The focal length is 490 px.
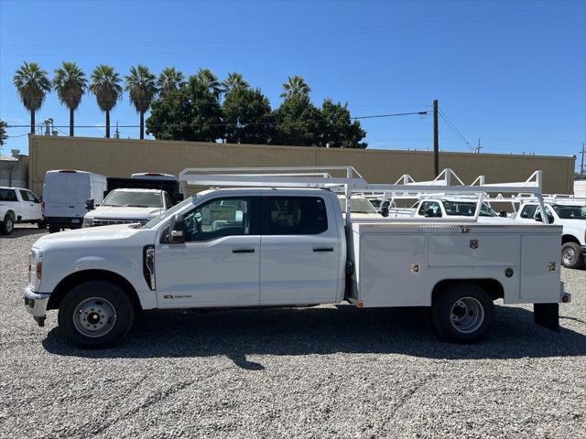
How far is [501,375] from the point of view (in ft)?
15.9

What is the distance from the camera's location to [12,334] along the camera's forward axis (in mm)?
5934

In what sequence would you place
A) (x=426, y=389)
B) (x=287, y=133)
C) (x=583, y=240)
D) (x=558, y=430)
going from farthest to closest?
(x=287, y=133) → (x=583, y=240) → (x=426, y=389) → (x=558, y=430)

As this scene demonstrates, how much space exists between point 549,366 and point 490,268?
122 centimetres

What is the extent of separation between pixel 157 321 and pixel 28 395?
254 centimetres

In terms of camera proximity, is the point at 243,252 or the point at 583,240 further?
the point at 583,240

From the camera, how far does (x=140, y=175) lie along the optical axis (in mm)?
19203

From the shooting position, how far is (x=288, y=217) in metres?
5.79

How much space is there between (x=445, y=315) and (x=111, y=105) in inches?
1732

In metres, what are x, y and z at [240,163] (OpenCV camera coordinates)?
(-3.25, -3.47, 30.12)

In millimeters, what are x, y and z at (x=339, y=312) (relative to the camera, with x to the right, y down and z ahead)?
(700, 1406, 7395)

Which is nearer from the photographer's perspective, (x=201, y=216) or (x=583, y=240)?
(x=201, y=216)

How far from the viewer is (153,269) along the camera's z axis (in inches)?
213

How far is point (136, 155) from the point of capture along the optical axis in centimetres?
2897

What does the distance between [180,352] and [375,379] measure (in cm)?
214

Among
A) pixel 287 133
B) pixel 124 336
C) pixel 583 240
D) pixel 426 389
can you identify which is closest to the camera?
pixel 426 389

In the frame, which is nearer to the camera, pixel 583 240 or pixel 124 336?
pixel 124 336

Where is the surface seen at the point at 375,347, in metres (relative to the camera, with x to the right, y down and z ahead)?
(0.97, 1.50, 5.70)

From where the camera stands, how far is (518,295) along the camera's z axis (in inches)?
232

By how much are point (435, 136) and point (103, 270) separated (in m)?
25.5

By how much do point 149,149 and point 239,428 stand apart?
1069 inches

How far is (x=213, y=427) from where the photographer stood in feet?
12.2

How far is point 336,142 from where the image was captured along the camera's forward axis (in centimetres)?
4528
